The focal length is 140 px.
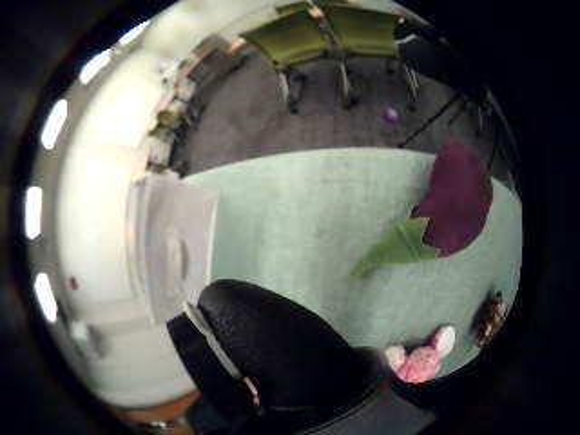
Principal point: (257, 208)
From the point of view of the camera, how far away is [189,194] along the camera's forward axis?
0.27m

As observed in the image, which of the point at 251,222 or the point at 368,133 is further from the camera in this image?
the point at 368,133

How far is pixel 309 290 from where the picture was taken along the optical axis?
0.20 meters

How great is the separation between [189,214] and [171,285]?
0.16 metres

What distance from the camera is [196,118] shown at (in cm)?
211.0

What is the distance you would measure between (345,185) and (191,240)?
0.31m

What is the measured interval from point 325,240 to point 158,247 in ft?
0.96

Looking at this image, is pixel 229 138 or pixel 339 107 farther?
pixel 229 138

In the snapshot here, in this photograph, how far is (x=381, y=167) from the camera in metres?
0.16

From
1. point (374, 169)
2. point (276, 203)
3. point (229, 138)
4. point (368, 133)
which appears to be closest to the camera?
point (374, 169)

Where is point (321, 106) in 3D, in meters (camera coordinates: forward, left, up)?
(0.921, -0.522, 0.838)

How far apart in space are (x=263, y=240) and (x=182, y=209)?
6.76 inches

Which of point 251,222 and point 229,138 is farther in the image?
point 229,138

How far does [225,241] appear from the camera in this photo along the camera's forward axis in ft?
1.05

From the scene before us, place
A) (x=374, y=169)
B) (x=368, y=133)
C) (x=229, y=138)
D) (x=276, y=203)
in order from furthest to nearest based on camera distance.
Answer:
(x=229, y=138)
(x=368, y=133)
(x=276, y=203)
(x=374, y=169)

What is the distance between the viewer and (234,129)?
149.4cm

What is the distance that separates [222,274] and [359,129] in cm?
115.4

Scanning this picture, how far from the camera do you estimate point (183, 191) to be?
10.11 inches

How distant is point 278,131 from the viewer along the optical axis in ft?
3.76

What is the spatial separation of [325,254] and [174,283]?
30.1cm

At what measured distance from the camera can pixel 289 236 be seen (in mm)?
237

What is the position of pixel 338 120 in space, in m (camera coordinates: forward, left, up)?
(0.847, -0.598, 0.656)

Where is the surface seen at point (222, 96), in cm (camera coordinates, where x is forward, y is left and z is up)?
(180.1, 56.3, 175.8)
